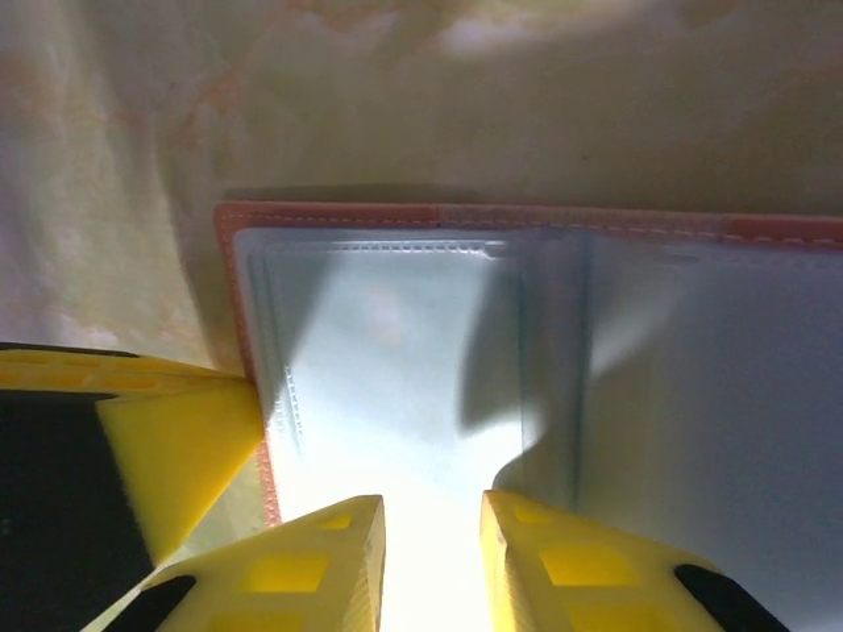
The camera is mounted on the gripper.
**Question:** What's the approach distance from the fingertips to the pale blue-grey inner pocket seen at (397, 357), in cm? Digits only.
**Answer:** 2

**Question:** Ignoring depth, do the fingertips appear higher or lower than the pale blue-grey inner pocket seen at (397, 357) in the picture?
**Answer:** lower

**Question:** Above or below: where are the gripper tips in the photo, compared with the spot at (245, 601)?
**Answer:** above

